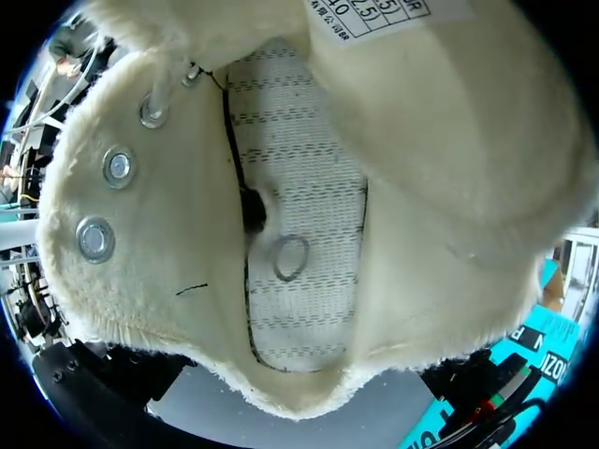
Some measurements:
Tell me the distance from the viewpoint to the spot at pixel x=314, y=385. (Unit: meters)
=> 0.09 m
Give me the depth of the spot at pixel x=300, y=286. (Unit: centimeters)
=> 10 cm
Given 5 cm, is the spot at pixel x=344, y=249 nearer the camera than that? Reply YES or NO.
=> NO
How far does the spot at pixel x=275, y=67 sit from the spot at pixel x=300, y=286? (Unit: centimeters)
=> 14 cm
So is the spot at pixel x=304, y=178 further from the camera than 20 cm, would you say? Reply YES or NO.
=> NO
